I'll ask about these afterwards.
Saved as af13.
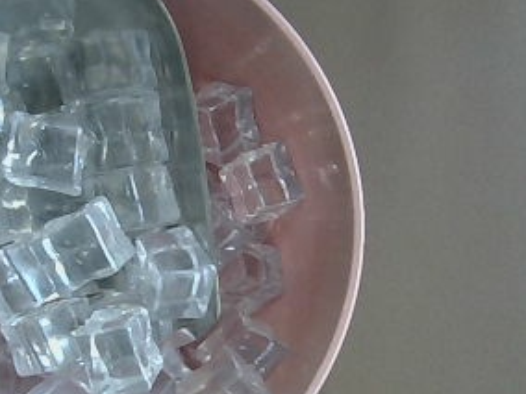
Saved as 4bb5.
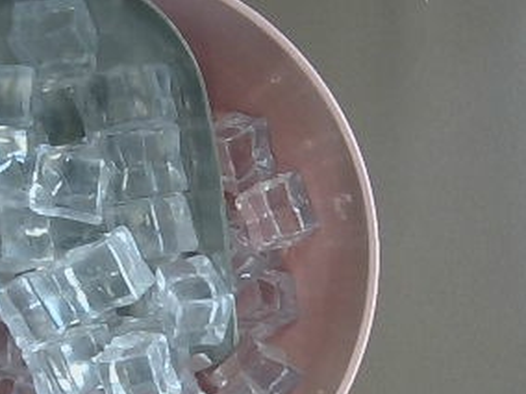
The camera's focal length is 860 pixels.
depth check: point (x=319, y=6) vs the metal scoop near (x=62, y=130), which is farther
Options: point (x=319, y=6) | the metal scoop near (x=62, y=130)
point (x=319, y=6)
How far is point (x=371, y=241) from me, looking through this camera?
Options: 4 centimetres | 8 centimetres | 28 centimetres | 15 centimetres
28 centimetres
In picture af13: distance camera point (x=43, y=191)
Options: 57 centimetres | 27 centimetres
27 centimetres
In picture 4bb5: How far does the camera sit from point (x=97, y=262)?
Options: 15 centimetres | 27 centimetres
27 centimetres
